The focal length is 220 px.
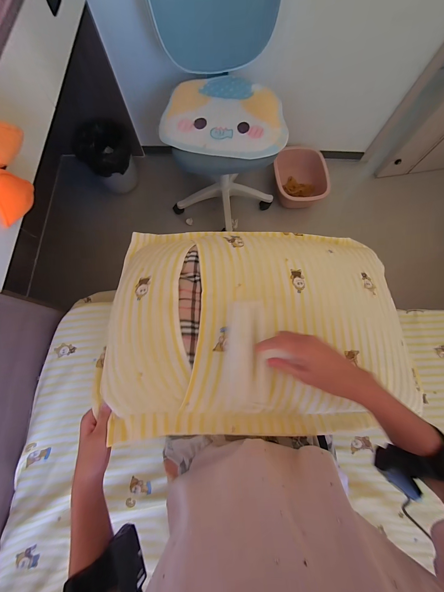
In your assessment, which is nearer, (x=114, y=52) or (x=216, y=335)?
(x=216, y=335)

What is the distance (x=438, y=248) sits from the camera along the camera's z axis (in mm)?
1283

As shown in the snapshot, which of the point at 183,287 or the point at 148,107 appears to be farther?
the point at 148,107

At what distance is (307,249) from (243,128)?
59.8 centimetres

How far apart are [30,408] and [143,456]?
0.293 meters

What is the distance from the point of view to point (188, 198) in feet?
3.878

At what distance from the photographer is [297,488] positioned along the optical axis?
252 mm

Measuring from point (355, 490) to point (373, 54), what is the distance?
5.567ft

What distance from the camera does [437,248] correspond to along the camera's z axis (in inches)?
50.62

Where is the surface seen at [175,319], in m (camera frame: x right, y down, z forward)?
(-0.083, 0.043, 0.389)

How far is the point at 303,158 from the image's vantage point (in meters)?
1.260

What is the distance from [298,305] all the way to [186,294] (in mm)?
217

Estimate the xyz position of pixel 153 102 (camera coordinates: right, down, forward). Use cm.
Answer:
(-33.6, -94.9, 107.0)

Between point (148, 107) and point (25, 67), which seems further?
point (148, 107)

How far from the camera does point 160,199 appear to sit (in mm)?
1209

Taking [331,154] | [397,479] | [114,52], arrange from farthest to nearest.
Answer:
[331,154], [114,52], [397,479]

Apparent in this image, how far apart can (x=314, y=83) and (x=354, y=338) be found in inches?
59.64

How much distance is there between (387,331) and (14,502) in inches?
34.55

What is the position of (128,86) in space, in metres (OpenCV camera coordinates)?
(-0.428, -0.957, 0.997)

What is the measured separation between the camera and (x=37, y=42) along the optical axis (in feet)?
1.733

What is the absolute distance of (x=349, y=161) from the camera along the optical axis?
1361 mm

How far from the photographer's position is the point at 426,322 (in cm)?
59.0

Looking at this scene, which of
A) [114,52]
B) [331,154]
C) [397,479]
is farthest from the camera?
[331,154]
